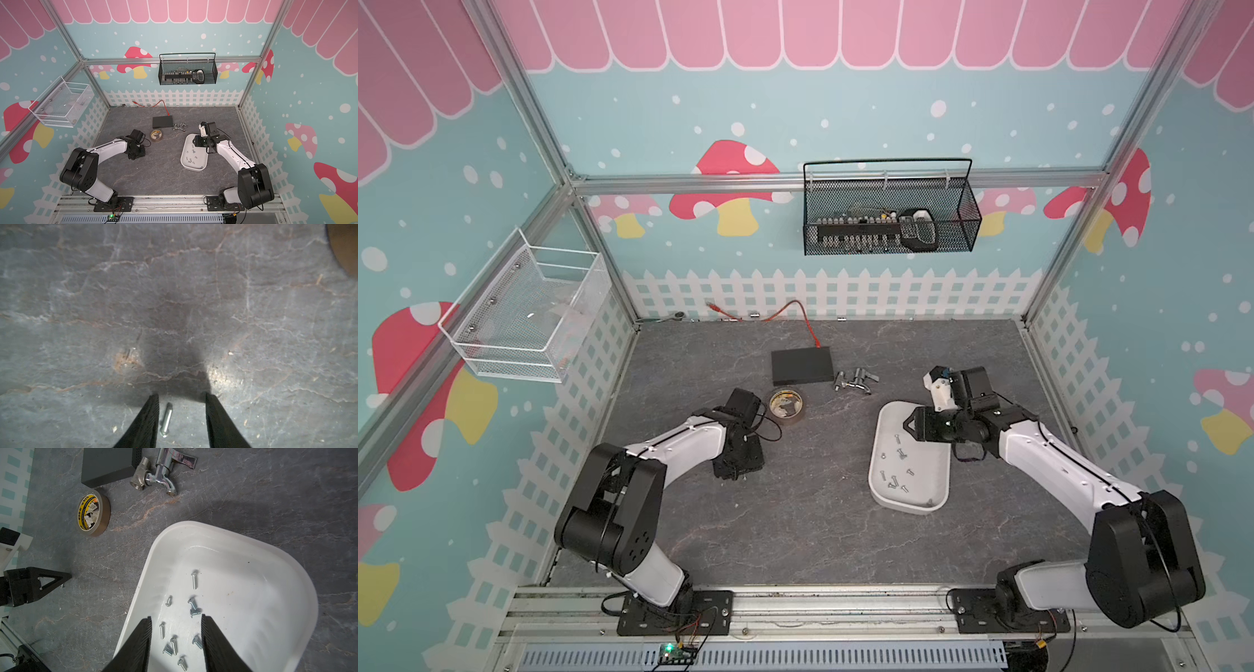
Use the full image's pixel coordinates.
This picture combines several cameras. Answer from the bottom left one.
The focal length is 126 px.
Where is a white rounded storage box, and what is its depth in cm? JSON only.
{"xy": [271, 567], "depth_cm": 13.4}
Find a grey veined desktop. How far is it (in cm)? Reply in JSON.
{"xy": [271, 496], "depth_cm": 16.7}
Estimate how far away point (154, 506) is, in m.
0.242
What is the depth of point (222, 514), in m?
0.191
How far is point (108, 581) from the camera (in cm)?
27.8
